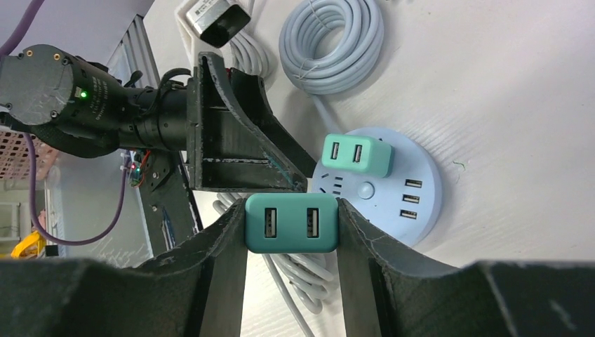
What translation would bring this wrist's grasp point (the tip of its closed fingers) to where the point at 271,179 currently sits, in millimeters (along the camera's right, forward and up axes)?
(-17, 79, 9)

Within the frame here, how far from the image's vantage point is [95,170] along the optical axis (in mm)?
667

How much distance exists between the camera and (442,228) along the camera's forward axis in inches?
9.45

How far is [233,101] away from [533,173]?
218 millimetres

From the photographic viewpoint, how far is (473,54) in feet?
0.80

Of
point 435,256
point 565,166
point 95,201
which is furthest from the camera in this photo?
point 95,201

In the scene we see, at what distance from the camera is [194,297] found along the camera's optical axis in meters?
0.06

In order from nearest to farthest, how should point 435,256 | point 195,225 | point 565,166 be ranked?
point 565,166 → point 435,256 → point 195,225

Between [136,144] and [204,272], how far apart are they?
0.820ft

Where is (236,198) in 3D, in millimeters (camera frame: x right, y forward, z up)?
(-65, 332, -31)

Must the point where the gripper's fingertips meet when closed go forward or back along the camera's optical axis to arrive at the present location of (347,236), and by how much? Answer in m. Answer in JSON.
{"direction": "back", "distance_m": 0.043}

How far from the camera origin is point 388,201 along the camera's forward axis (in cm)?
24.0

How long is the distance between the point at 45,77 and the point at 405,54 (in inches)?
11.17

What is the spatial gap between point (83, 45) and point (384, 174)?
74.2cm

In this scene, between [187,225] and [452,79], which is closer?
[452,79]

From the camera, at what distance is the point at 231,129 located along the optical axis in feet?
0.73

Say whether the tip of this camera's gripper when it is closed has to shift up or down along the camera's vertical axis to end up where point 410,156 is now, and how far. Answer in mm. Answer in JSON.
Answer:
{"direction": "up", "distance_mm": 27}

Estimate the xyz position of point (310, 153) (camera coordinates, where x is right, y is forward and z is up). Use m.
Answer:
(0.016, 0.327, 0.017)

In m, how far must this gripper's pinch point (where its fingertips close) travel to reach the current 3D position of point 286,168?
0.08

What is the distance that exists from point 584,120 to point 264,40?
0.33m

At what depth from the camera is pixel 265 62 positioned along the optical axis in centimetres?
36.7

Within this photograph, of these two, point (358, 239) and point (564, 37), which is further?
point (564, 37)

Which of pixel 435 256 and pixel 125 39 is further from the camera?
pixel 125 39

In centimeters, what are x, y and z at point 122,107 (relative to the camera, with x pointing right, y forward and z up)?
(-14.6, 25.4, 5.3)

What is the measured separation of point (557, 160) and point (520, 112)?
4.1 centimetres

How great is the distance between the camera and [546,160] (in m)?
0.21

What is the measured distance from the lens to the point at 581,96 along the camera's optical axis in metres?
0.20
